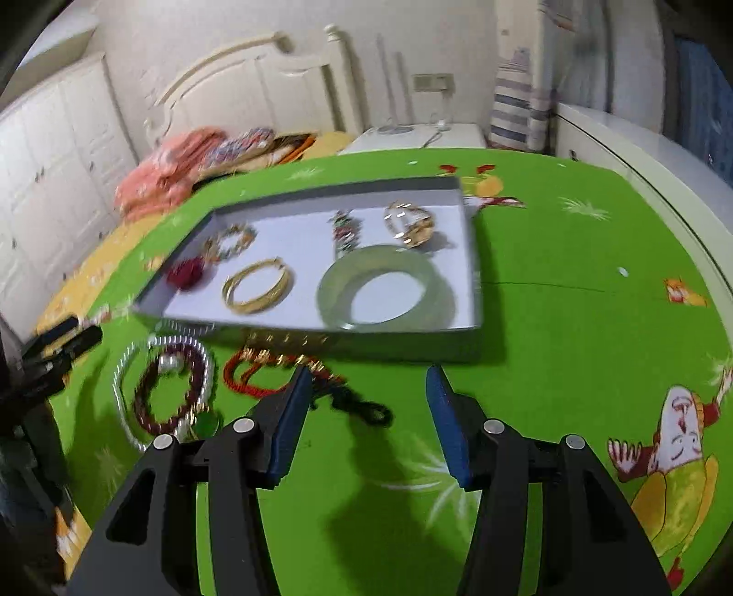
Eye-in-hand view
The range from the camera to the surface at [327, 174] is 37.8 centimetres.
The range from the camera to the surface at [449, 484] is 10.6 centimetres.
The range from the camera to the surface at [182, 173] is 106.1 centimetres.
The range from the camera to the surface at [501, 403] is 12.7 centimetres.
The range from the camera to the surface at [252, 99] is 109.8 centimetres.
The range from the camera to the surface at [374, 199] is 26.3 centimetres.
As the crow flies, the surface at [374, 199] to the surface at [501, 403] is 21.4 centimetres.
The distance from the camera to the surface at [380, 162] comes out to 37.0 centimetres.
